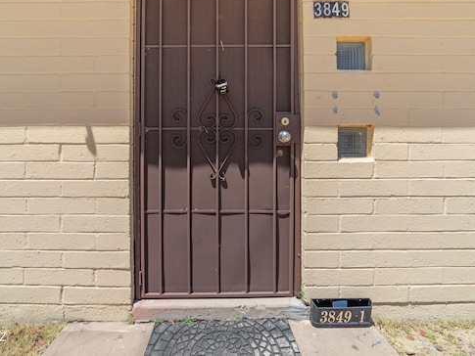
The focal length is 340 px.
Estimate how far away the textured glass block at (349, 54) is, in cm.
272.3
